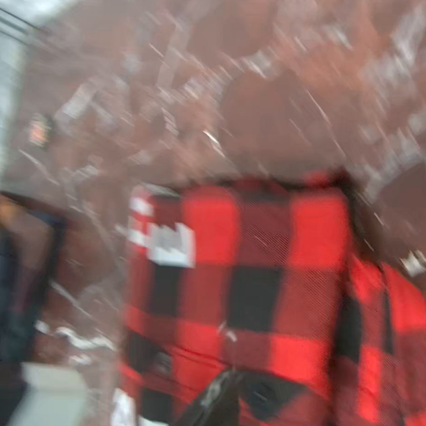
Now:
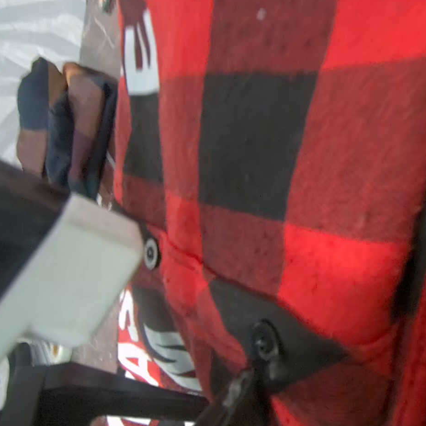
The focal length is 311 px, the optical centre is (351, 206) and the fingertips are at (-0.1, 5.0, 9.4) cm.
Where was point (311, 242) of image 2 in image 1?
[286, 341]
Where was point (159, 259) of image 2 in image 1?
[173, 365]
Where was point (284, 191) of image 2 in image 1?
[270, 319]
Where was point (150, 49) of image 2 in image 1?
[183, 243]
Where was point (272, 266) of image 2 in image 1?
[264, 355]
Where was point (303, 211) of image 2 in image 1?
[281, 327]
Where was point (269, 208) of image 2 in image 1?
[261, 327]
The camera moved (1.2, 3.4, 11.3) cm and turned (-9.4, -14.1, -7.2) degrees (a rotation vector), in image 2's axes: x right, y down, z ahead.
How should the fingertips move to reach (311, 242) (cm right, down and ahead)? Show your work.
In image 1: (286, 341)
Lens distortion: small, but non-square pixels can throw off triangulation
Estimated depth ≈ 7.6 cm
Right of the camera = (x − centre x) × depth / focal length = (311 − 351) × 7.6 / 311 = -1.0 cm
Down from the camera = (y − centre y) × depth / focal length = (242 − 206) × 7.6 / 311 = 0.9 cm
Offset = (right, down, depth) − fingertips = (-1.0, 0.9, 7.6) − (-0.1, 5.0, 9.4) = (-0.9, -4.1, -1.8) cm
Between the fingers? no
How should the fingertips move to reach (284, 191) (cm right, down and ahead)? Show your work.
In image 1: (270, 319)
Lens distortion: small, but non-square pixels can throw off triangulation
Estimated depth ≈ 8.2 cm
Right of the camera = (x − centre x) × depth / focal length = (284 − 351) × 8.2 / 311 = -1.8 cm
Down from the camera = (y − centre y) × depth / focal length = (191 − 206) × 8.2 / 311 = -0.4 cm
Offset = (right, down, depth) − fingertips = (-1.8, -0.4, 8.2) − (-0.1, 5.0, 9.4) = (-1.7, -5.4, -1.2) cm
Between the fingers? no
